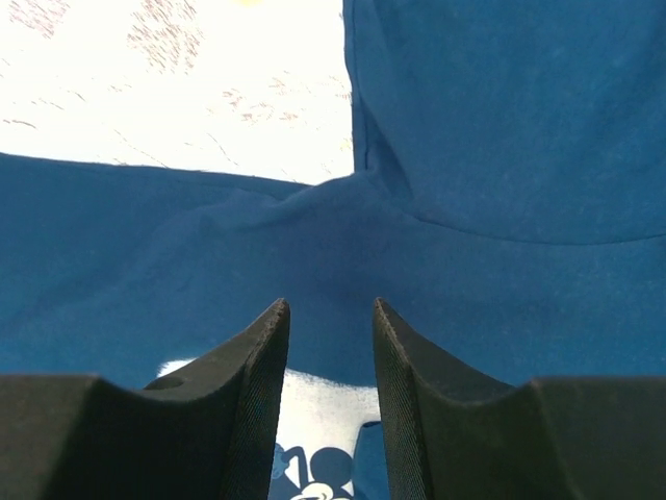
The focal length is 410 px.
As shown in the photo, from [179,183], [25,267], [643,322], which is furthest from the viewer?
[25,267]

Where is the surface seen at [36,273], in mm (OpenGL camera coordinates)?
(-204, -13, -278)

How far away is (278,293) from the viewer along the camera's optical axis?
0.246m

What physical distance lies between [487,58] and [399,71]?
0.153 ft

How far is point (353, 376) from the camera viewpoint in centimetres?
24.0

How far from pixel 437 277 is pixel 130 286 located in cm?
19.3

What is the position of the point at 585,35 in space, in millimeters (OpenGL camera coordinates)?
(128, 111, -205)

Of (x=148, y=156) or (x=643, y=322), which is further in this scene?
(x=148, y=156)

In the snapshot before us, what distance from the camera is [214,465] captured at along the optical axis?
6.2 cm

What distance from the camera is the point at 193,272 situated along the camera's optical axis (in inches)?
10.05

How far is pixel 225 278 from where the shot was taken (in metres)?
0.251

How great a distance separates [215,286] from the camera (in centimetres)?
25.3

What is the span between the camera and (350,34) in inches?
9.02

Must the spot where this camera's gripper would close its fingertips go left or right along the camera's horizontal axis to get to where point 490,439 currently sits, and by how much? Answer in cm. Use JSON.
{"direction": "right", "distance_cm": 1.8}

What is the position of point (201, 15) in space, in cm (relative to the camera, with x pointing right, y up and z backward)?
(-8.1, 14.7, -24.9)

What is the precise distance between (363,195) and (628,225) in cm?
13.8

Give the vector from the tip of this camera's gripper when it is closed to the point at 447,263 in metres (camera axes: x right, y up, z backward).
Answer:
(0.065, 0.014, -0.077)

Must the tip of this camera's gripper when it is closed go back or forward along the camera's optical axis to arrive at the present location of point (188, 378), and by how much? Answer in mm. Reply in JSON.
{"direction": "back", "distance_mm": 73}

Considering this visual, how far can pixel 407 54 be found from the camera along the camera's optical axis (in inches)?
8.54

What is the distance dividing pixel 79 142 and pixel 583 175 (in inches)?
12.09

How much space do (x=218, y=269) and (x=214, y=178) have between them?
0.183 ft

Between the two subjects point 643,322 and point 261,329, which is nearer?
point 261,329

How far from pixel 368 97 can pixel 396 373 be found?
174 mm

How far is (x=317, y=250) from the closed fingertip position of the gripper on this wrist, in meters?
0.093

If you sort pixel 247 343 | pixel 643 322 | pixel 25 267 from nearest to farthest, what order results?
1. pixel 247 343
2. pixel 643 322
3. pixel 25 267

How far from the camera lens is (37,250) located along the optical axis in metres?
0.277

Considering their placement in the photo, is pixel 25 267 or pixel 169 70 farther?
pixel 25 267
